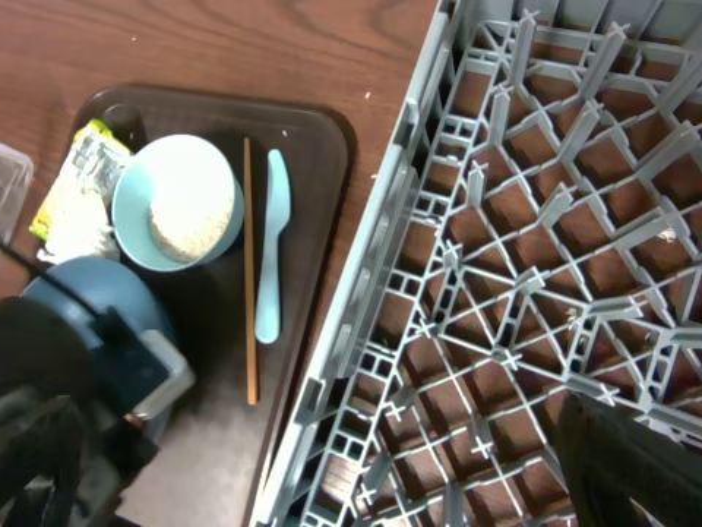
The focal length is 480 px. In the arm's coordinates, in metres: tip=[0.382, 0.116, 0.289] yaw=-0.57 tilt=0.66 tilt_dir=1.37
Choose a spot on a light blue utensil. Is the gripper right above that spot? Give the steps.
Light blue utensil: pixel (277, 189)
Spot straight below the gripper: (424, 372)
Error right in the image ≈ -0.123 m
Error up in the image ≈ 0.157 m
Image right, in the arm's axes = (cos(yaw), sin(yaw)) = (cos(-0.57), sin(-0.57)) = (0.842, -0.540)
Image up, in the arm's axes = (-sin(yaw), cos(yaw)) = (0.540, 0.842)
Move = error right × image right + error up × image up = -0.123 × (0.842, -0.540) + 0.157 × (0.540, 0.842) = (-0.019, 0.199) m
Goal = tip + move = (0.382, 0.116) + (-0.019, 0.199) = (0.363, 0.315) m
Distance to move = √((-0.019)² + 0.199²) = 0.200 m
Lined up (within 0.02 m)? 0.200 ≥ 0.02, so no
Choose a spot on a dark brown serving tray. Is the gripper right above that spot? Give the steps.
Dark brown serving tray: pixel (199, 476)
Spot straight below the gripper: (424, 372)
Error right in the image ≈ -0.194 m
Error up in the image ≈ -0.092 m
Image right, in the arm's axes = (cos(yaw), sin(yaw)) = (cos(-0.57), sin(-0.57)) = (0.842, -0.540)
Image up, in the arm's axes = (-sin(yaw), cos(yaw)) = (0.540, 0.842)
Move = error right × image right + error up × image up = -0.194 × (0.842, -0.540) + (-0.092) × (0.540, 0.842) = (-0.213, 0.027) m
Goal = tip + move = (0.382, 0.116) + (-0.213, 0.027) = (0.169, 0.143) m
Distance to move = √((-0.213)² + 0.027²) = 0.215 m
Lined up (within 0.02 m)? 0.215 ≥ 0.02, so no
